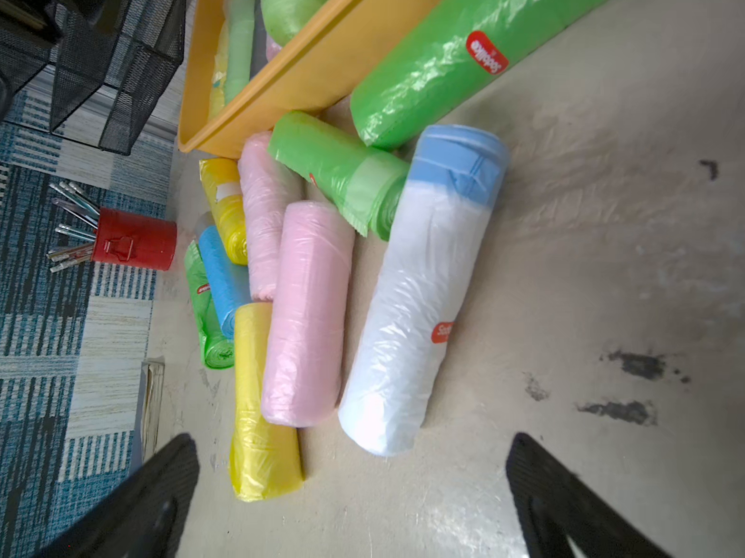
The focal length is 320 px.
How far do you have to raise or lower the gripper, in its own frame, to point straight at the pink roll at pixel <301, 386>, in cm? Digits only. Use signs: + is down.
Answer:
6.5
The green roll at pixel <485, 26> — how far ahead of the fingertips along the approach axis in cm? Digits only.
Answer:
11.5
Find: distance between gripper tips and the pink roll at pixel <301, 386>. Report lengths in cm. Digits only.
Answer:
11.5
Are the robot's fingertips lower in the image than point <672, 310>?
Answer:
yes
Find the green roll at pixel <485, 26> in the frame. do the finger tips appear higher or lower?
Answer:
lower
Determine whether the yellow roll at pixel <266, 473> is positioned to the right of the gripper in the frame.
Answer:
no
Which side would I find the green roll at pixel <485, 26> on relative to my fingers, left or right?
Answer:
right
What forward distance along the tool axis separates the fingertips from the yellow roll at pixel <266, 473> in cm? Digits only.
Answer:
8.0
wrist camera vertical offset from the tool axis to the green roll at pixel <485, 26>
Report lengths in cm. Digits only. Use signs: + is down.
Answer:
-11.6
